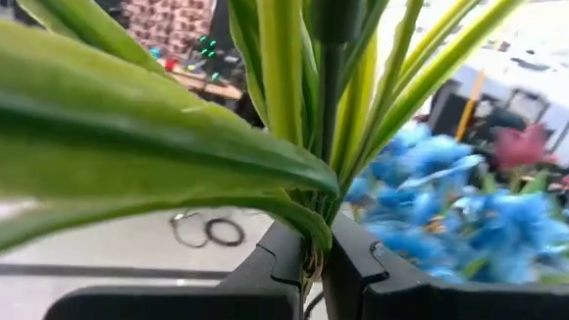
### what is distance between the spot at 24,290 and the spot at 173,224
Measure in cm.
Roughly 84.7 cm.

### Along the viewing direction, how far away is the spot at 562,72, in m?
4.263 m from the camera.

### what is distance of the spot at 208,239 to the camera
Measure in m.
Estimated at 1.974 m.

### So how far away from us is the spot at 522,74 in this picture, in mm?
Close to 4257 mm.

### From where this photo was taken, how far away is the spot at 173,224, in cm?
The depth is 199.1 cm.

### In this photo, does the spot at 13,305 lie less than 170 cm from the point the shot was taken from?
yes

